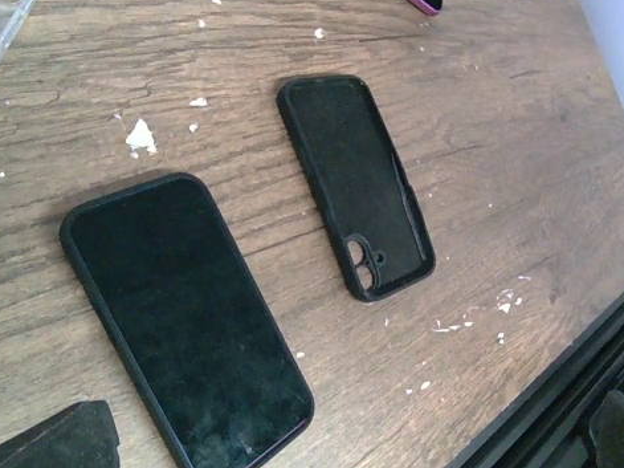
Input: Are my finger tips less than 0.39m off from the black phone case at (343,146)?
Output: yes
